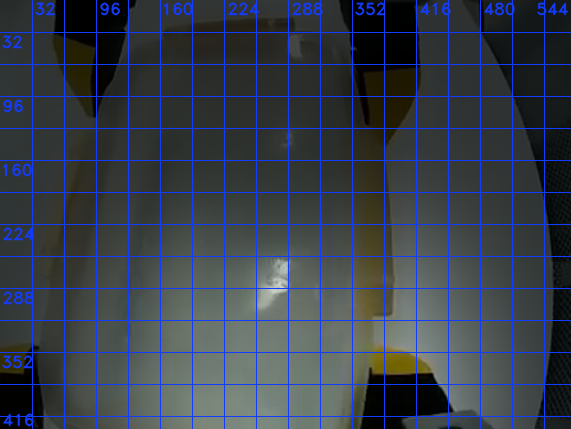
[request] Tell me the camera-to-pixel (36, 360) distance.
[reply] 0.074 m
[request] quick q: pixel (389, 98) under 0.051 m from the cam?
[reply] no
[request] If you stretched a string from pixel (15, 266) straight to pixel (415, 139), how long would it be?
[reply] 0.278 m
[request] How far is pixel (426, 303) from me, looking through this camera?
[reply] 0.155 m
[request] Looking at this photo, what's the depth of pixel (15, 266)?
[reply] 0.156 m
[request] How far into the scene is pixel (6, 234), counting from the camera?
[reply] 0.164 m
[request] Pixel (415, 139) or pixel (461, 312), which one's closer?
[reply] pixel (461, 312)
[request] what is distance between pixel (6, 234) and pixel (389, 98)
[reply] 0.250 m
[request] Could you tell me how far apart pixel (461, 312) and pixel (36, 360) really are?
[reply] 0.197 m
